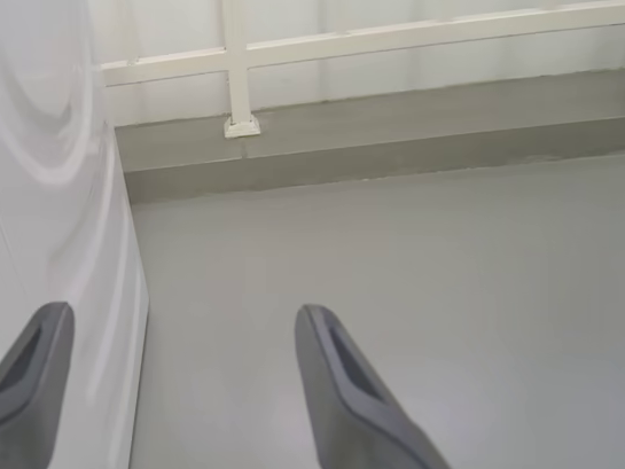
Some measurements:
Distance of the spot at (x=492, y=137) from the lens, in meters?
1.167
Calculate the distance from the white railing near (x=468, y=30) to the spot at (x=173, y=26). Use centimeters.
56.8
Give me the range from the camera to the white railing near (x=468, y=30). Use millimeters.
1208
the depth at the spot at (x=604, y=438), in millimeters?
643
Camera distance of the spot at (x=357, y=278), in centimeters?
88.9
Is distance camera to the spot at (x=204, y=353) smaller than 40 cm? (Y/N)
N
